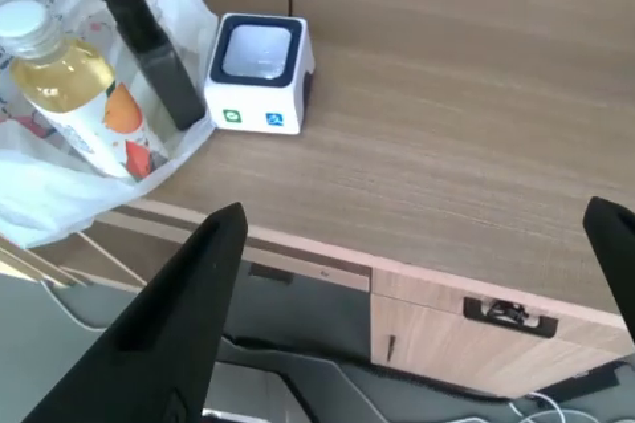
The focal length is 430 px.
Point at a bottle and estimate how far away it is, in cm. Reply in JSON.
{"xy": [64, 74], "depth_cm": 31.7}
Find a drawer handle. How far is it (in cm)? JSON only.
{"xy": [505, 316], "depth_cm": 48.4}
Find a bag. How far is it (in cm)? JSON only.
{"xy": [31, 186], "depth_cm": 36.8}
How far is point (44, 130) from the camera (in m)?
0.442
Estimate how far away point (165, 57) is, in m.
0.411
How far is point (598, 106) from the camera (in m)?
0.522
